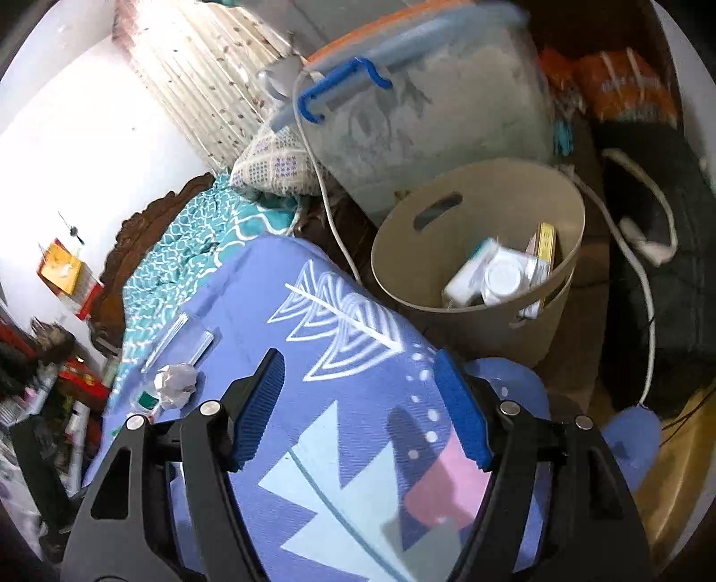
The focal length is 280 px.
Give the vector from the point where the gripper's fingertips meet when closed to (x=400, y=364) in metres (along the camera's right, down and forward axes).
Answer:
(0.024, 0.008, 0.027)

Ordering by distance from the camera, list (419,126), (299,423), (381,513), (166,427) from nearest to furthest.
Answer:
(166,427), (381,513), (299,423), (419,126)

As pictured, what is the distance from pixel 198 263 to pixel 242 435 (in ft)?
3.858

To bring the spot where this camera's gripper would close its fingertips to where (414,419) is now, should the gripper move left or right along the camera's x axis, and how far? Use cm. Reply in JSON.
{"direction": "right", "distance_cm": 2.8}

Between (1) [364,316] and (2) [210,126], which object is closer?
(1) [364,316]

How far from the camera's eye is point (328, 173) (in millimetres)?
530

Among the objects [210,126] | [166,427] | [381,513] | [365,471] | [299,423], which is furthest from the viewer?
[210,126]

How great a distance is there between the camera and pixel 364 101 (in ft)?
1.016

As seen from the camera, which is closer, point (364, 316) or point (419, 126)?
point (364, 316)

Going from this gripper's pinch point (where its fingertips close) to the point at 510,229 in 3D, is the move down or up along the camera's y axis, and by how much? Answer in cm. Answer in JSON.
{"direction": "up", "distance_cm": 10.6}

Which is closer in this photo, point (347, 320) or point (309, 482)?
point (309, 482)

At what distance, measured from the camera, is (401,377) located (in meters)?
0.150

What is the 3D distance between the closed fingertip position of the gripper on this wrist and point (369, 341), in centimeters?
5.4

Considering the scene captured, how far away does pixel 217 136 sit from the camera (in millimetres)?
1658

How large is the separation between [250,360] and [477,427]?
246 millimetres

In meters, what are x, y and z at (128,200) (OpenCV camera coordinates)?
(-1.890, -0.724, 1.598)

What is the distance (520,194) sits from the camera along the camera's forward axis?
25.8 cm

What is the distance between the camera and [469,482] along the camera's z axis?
9.2cm

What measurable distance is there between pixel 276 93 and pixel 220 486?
0.489 meters

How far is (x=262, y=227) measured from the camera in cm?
65.9

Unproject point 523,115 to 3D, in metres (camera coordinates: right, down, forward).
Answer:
(0.190, -0.198, 0.227)

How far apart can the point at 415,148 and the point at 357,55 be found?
0.503 feet

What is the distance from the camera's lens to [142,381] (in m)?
0.290

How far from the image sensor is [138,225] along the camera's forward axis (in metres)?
1.674

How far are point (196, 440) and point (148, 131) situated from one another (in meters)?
2.728

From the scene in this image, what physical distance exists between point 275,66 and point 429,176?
0.307m

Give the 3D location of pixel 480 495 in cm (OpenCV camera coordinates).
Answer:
(5.3, 8.9, 8.5)
